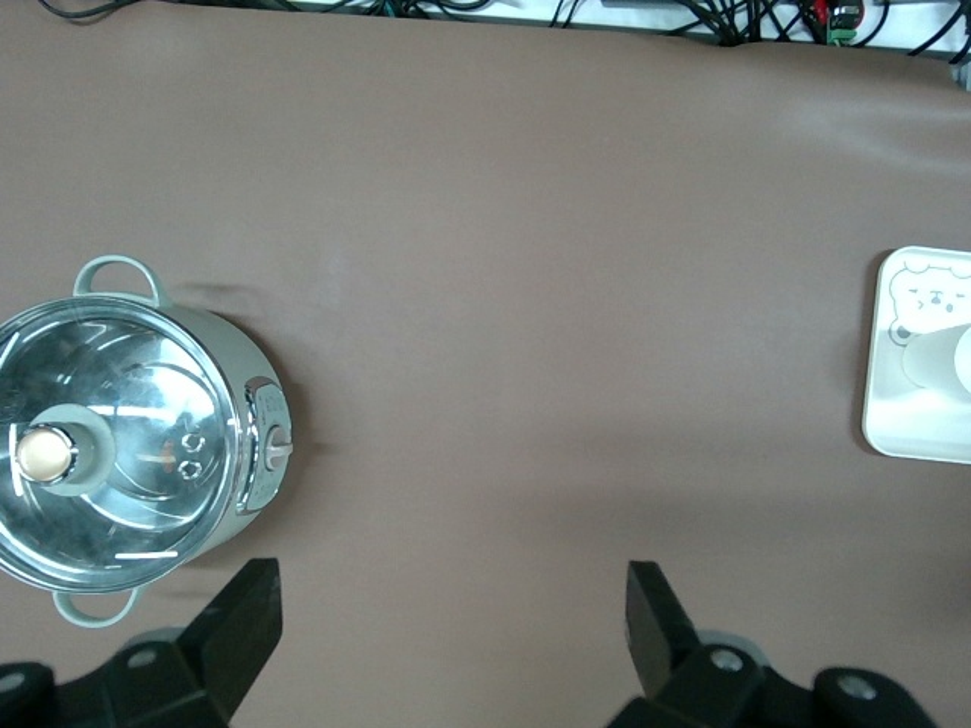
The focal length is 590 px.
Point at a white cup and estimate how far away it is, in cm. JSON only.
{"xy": [938, 355], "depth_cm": 56.5}
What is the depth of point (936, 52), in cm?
62.5
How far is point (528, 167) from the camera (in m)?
0.615
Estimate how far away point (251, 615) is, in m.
0.134
